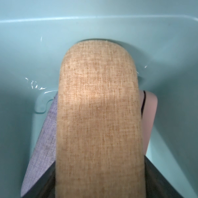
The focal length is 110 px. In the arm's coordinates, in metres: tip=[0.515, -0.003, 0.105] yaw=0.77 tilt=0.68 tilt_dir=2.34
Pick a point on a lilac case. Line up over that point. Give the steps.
Lilac case: at (47, 130)
Spot straight below the gripper: (103, 161)
Error right in the image: about -0.071 m
Error up in the image: about 0.022 m
Image right, in the arm's axes = (cos(yaw), sin(yaw)) = (cos(0.77), sin(0.77)) = (0.718, 0.696)
Image up, in the arm's axes = (-sin(yaw), cos(yaw)) = (-0.696, 0.718)
Move = error right * image right + error up * image up = -0.071 * (0.718, 0.696) + 0.022 * (-0.696, 0.718) = (-0.066, -0.034) m
Target = tip + move = (0.515, -0.003) + (-0.066, -0.034) = (0.449, -0.037) m
Distance to move = sqrt((-0.066)^2 + (-0.034)^2) = 0.074 m
Lined up before moving (within 0.02 m)? 0.074 >= 0.02, so no
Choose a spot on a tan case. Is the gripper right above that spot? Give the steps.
Tan case: at (98, 106)
Spot straight below the gripper: (103, 161)
Error right in the image: about -0.003 m
Error up in the image: about 0.040 m
Image right, in the arm's axes = (cos(yaw), sin(yaw)) = (cos(0.77), sin(0.77)) = (0.718, 0.696)
Image up, in the arm's axes = (-sin(yaw), cos(yaw)) = (-0.696, 0.718)
Move = error right * image right + error up * image up = -0.003 * (0.718, 0.696) + 0.040 * (-0.696, 0.718) = (-0.030, 0.027) m
Target = tip + move = (0.515, -0.003) + (-0.030, 0.027) = (0.485, 0.024) m
Distance to move = sqrt((-0.030)^2 + 0.027^2) = 0.040 m
Lined up (within 0.02 m)? 0.040 >= 0.02, so no
